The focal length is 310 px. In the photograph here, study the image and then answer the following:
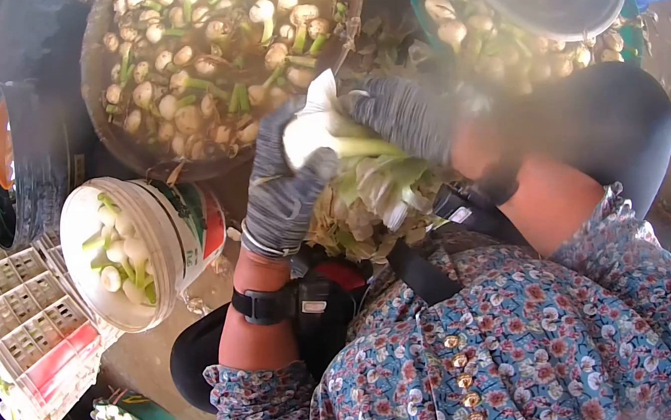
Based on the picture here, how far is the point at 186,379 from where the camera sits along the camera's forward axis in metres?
0.319

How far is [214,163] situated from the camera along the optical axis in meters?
0.512

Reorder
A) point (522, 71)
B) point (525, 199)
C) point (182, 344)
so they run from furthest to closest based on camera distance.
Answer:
point (522, 71) > point (182, 344) > point (525, 199)

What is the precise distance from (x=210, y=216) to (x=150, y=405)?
116.3cm

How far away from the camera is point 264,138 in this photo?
0.267 meters

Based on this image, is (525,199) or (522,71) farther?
(522,71)

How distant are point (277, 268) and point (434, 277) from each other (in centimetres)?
14.8

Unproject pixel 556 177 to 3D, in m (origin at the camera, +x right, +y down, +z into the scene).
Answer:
(0.192, -0.024, 0.215)

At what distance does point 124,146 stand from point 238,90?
0.915 ft

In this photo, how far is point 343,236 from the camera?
0.620 m

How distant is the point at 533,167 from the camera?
0.221 metres

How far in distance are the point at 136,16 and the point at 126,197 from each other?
0.400 metres

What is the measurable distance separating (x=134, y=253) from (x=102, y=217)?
0.409 ft

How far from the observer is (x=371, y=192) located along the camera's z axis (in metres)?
0.461

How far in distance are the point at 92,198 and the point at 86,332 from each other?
1.014 feet

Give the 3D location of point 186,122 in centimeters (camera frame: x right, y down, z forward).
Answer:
(-27.6, -15.6, 49.9)

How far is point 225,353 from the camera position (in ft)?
0.968

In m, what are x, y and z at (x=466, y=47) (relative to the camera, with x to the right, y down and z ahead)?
(0.215, -0.262, 0.418)

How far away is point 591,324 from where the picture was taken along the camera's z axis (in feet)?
0.480

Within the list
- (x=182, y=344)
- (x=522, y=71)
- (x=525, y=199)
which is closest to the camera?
(x=525, y=199)

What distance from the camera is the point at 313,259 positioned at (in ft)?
2.186
